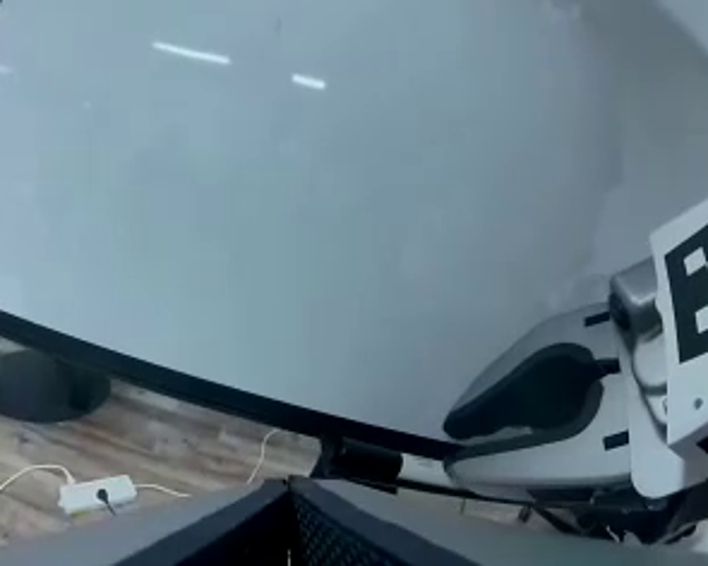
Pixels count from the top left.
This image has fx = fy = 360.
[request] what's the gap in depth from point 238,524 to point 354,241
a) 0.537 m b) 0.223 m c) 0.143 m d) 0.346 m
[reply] c
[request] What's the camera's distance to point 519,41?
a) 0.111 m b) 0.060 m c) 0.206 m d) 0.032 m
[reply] c
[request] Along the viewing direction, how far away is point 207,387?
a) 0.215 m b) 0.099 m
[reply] a
